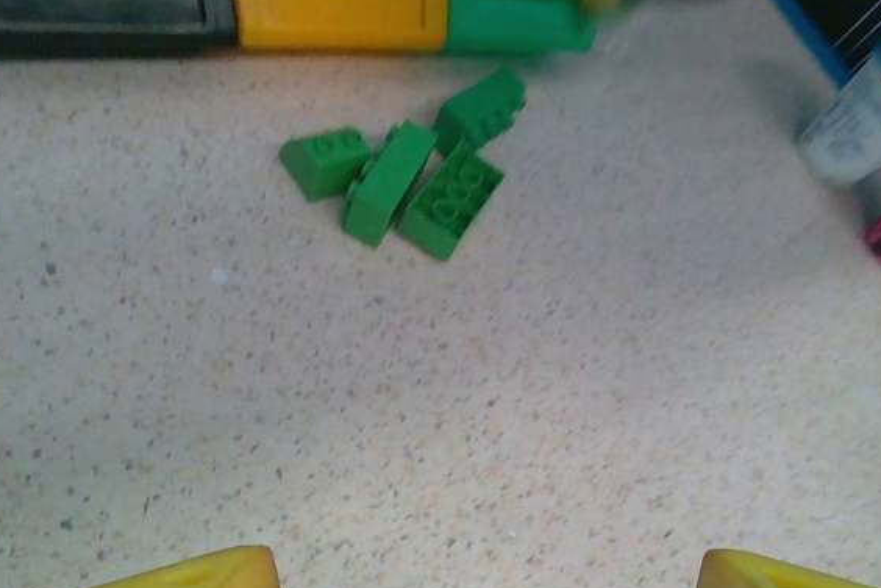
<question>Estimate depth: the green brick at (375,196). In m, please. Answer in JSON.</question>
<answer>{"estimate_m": 0.286}</answer>
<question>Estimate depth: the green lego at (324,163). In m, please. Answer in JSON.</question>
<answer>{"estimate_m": 0.285}</answer>
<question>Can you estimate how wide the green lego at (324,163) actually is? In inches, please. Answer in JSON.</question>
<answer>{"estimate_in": 1.1}</answer>
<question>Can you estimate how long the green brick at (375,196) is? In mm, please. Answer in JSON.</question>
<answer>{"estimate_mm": 67}</answer>
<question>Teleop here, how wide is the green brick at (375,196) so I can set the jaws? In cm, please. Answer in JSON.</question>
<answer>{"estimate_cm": 2.5}</answer>
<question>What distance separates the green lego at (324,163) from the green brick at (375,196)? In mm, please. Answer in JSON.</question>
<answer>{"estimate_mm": 29}</answer>
